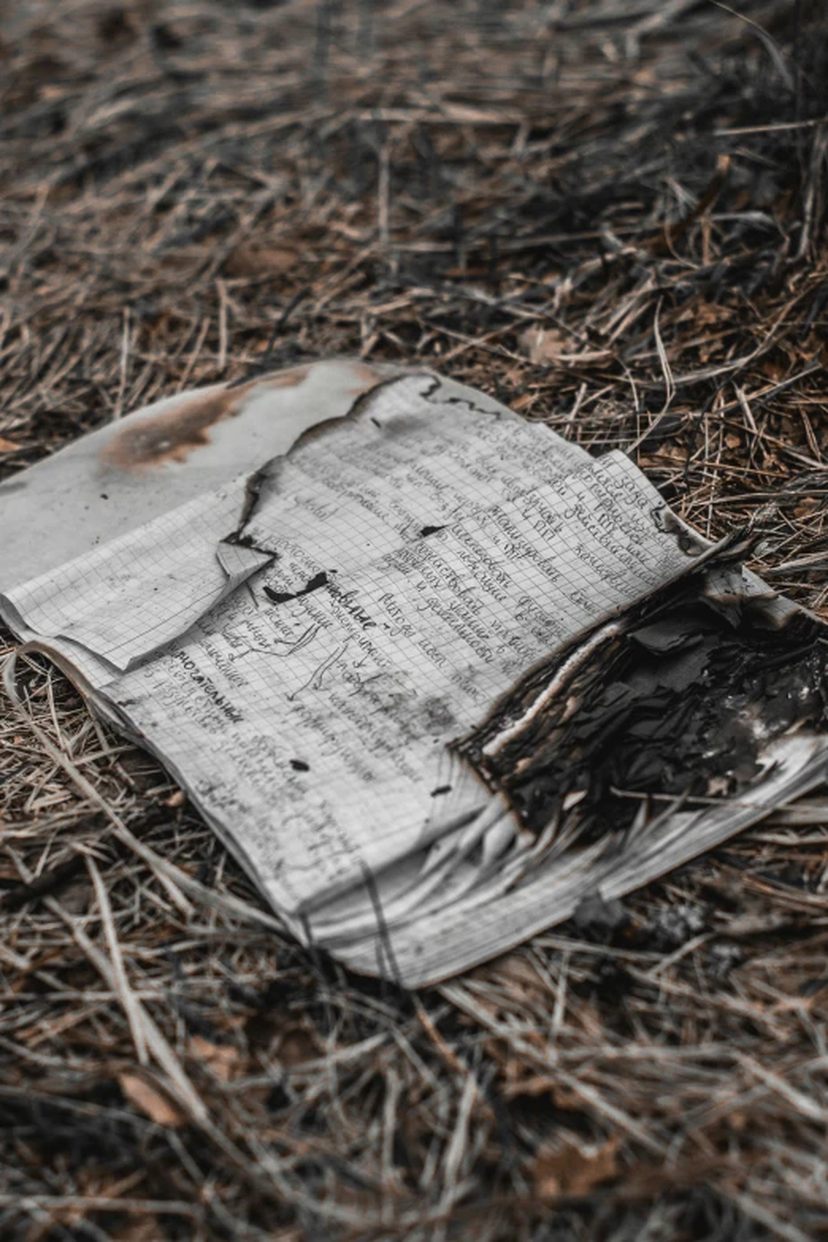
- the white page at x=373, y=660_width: 184 mm
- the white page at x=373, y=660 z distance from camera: 570 mm
